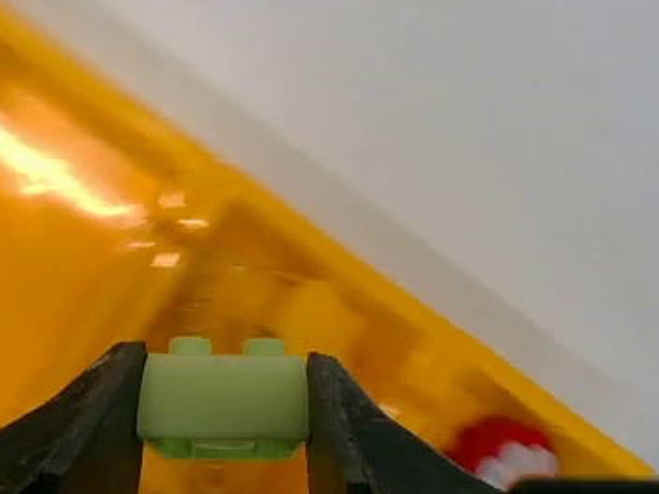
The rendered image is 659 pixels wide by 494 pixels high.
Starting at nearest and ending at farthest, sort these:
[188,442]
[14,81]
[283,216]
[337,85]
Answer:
[188,442]
[283,216]
[14,81]
[337,85]

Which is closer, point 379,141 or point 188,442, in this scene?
point 188,442

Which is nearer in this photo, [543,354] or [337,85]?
[337,85]

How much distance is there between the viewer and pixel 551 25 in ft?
1.35

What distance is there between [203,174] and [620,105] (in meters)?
0.26

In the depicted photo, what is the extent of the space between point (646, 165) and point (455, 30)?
13.4 centimetres

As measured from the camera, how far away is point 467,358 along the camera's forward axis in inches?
12.30

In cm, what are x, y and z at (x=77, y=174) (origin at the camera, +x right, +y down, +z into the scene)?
(-11.9, -3.4, 33.8)

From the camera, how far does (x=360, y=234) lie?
0.38m

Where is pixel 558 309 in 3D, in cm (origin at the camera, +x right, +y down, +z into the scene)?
(12.4, 3.5, 41.5)

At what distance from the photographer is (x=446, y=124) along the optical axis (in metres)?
0.40

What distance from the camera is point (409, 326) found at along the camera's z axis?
0.31 meters

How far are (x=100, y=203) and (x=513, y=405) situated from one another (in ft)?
0.70

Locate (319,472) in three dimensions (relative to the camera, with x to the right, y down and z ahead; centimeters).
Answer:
(-0.2, 3.8, 12.1)

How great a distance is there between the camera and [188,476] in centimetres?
34.0

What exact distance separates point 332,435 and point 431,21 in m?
0.33

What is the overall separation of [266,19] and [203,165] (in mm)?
120

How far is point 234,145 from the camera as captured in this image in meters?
0.36

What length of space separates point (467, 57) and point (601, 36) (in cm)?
8.1

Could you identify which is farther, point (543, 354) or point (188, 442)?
point (543, 354)

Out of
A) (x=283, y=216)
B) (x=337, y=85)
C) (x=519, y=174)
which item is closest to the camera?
(x=283, y=216)

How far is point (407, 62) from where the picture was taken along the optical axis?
1.274 feet

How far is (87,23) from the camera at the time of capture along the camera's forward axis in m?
0.34
